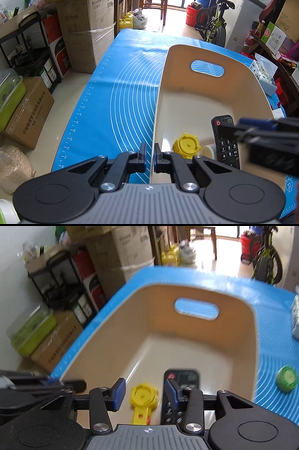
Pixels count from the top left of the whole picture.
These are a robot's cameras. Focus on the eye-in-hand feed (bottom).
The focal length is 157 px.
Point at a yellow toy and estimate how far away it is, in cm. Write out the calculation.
Pixel: (143, 398)
Opposite edges: (130, 403), (158, 403)
Span in the image = 158 - 130 = 28 px
True span: about 4.3 cm
Depth = focal length * true span / span in the image = 157 * 4.3 / 28 = 24.1 cm
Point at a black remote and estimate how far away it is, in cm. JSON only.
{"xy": [180, 377], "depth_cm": 19.9}
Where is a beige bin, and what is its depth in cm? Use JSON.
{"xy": [252, 332], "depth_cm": 17.6}
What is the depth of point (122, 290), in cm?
49.3
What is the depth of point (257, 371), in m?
0.129
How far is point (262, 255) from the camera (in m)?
0.614
